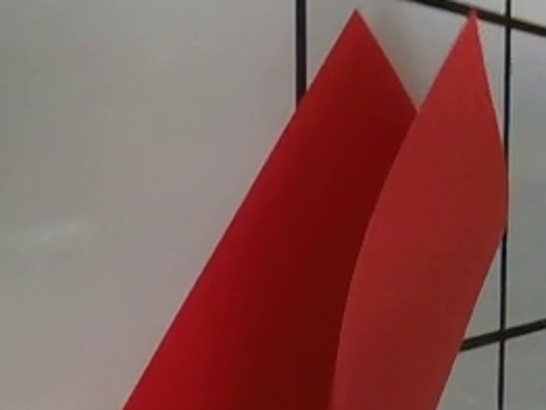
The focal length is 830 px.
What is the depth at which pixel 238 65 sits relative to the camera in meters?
0.18

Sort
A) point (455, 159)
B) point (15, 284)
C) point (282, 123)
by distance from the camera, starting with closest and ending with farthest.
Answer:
point (15, 284) → point (282, 123) → point (455, 159)

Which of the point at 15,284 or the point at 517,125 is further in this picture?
the point at 517,125

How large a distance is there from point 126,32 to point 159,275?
0.158 ft

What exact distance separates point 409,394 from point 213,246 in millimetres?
87

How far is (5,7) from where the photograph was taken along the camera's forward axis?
0.14m

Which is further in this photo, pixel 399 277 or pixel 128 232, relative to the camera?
pixel 399 277

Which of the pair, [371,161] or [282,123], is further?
[371,161]

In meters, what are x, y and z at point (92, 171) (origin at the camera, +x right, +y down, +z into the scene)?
(-0.034, -0.006, 0.155)

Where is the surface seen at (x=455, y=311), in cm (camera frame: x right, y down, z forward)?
(5.4, 3.2, 24.7)

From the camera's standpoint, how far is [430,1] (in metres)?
0.24

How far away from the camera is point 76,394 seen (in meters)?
0.15

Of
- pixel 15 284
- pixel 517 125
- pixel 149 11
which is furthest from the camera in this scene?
pixel 517 125

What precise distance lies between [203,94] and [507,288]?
0.475 ft

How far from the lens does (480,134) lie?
255 mm

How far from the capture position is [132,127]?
6.36 inches

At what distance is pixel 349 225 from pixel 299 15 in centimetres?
5.3

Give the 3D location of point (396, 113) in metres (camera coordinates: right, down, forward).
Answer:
(0.033, -0.024, 0.227)

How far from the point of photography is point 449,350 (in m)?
0.24

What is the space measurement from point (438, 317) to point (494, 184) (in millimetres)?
49

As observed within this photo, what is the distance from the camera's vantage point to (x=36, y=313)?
0.14 metres

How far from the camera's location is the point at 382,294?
0.22 metres

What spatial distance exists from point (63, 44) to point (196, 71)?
0.03 meters
